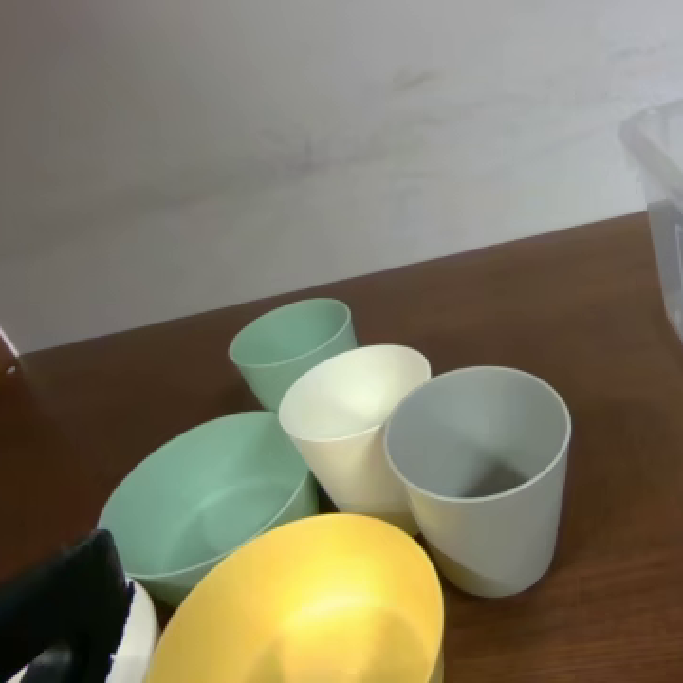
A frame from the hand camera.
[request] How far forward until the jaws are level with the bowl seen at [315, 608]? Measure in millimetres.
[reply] 135
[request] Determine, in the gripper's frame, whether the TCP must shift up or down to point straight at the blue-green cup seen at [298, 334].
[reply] down
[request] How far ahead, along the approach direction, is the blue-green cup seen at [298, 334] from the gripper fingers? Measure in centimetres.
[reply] 30
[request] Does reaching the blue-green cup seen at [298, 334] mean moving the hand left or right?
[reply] left
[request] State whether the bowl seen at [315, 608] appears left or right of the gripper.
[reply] left
